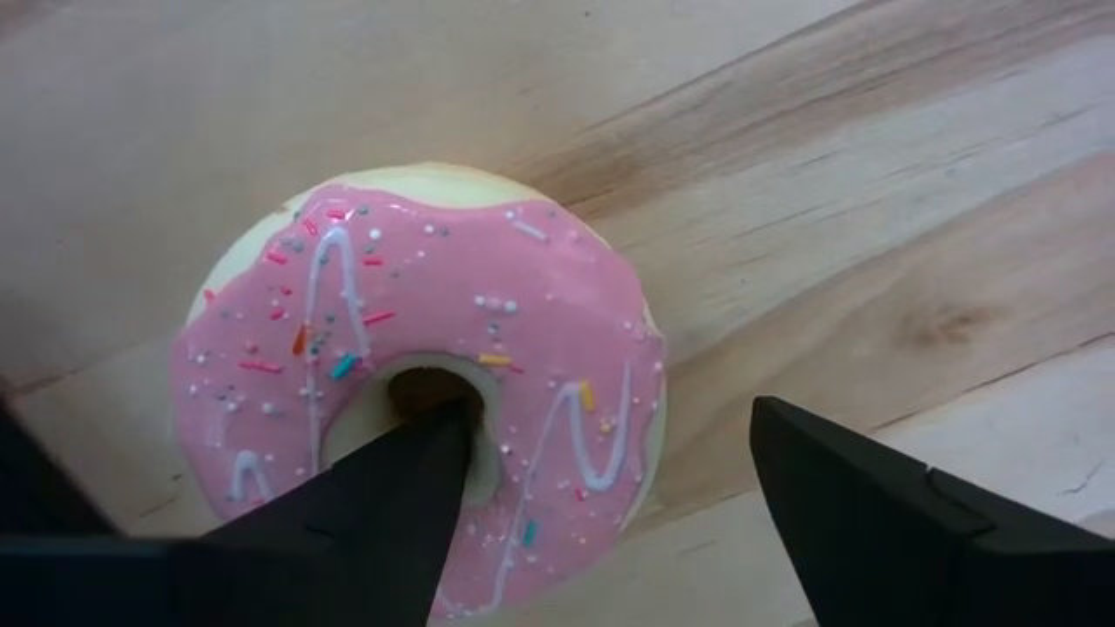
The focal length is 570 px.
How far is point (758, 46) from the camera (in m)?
0.097
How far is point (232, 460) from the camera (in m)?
0.085
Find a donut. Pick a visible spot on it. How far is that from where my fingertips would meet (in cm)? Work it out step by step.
Where the fingertips would meet: pixel (614, 417), depth ≈ 11.0 cm
Donut: pixel (420, 269), depth ≈ 8.0 cm
Forward = object depth - fingertip depth = 8.0 - 11.0 = -3.0 cm
Right of the fingertips ≈ -3.0 cm
Down from the fingertips ≈ -2.6 cm
Straight-line distance = √(forward² + right² + down²) = √((-3.0)² + (-3.0)² + (-2.6)²) = 5.0 cm
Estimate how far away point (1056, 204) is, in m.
0.109
